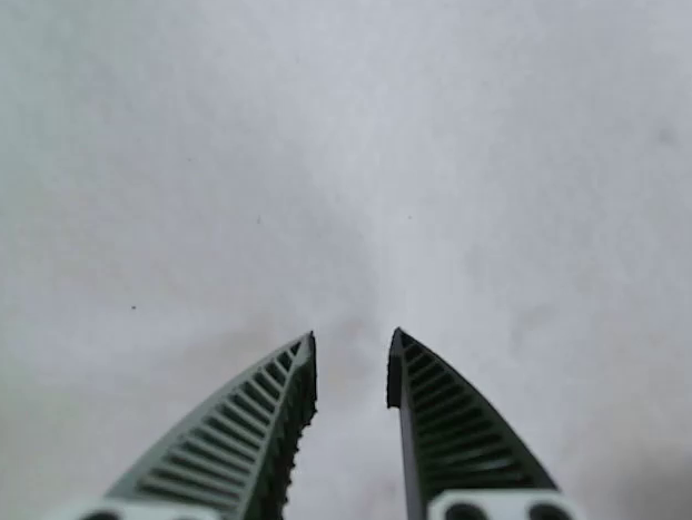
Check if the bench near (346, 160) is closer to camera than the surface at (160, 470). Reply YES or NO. NO.
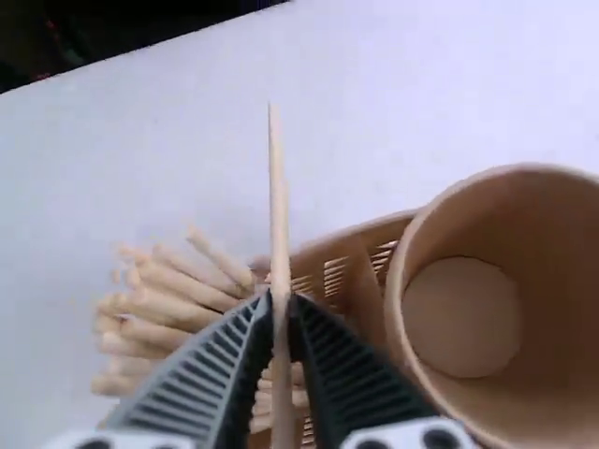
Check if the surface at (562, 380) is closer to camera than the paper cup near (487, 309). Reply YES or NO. YES.
